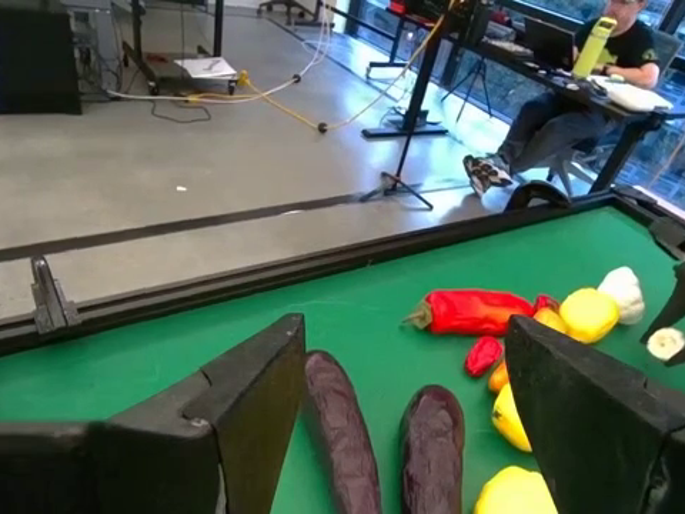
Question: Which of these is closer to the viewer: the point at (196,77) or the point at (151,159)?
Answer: The point at (151,159)

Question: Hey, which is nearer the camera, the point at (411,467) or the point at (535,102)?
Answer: The point at (411,467)

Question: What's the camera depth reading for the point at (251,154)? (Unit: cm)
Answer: 235 cm

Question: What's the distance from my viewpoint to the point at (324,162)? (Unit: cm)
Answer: 243 cm

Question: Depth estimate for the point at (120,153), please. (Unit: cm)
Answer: 213 cm

